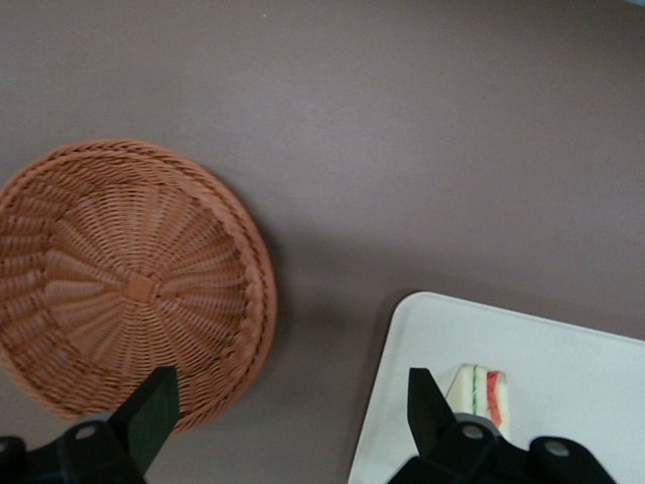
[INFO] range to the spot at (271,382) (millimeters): 436
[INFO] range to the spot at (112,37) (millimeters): 384
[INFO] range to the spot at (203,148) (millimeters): 398
